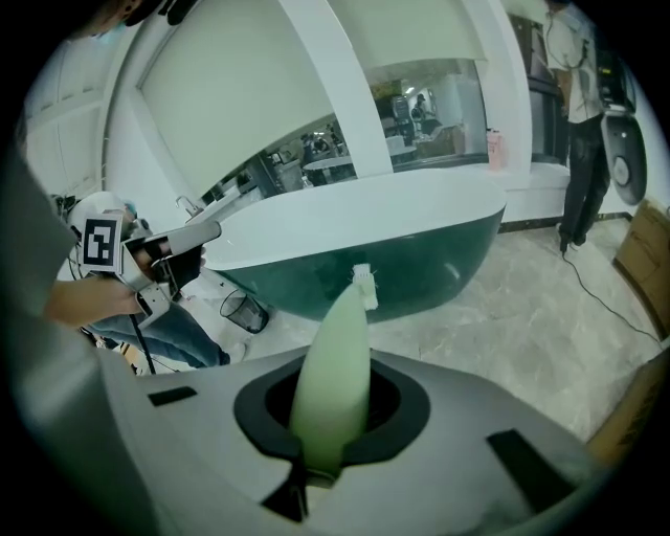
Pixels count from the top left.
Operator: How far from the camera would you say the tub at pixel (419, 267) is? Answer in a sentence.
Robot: That's 42.7 cm.
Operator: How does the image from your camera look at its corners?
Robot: The corners are black because of the round fisheye view.
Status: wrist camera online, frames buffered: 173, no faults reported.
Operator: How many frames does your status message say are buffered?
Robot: 173 frames
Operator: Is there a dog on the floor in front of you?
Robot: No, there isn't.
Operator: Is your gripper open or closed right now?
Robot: It looks closed, with the pale green fingers together around a white brush-like item.
